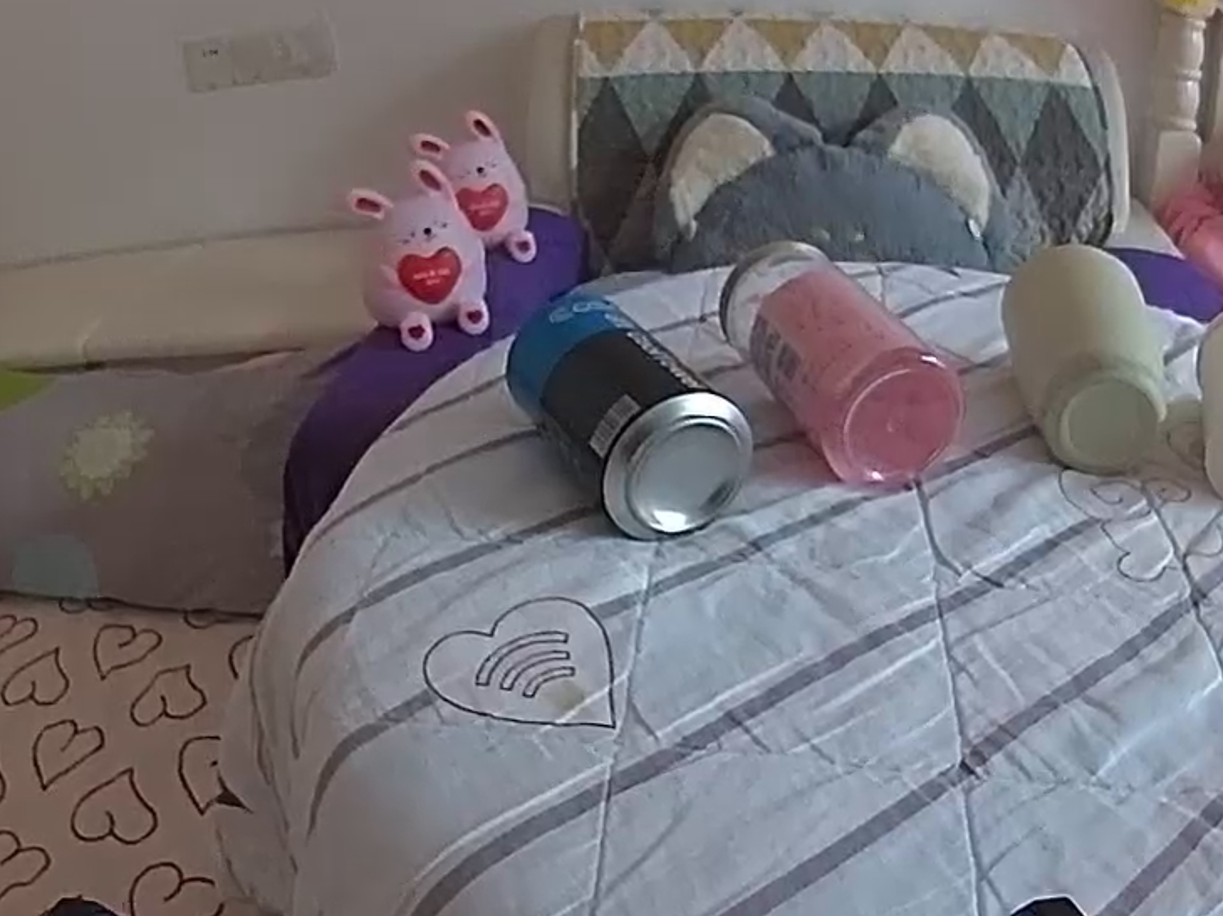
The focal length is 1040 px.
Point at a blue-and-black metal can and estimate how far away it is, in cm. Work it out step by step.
Pixel: (603, 388)
Edge pixels: (572, 469), (680, 361)
Size in the image = √((680 - 572)² + (469 - 361)²) = 153 px
Actual size ≈ 6.0 cm
Depth = focal length · actual size / size in the image = 1040 · 6.0 / 153 = 40.8 cm
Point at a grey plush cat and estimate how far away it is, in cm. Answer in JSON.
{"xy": [911, 192], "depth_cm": 103.3}
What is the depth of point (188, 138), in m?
1.514
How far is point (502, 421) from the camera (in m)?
0.496
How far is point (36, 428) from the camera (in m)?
1.197
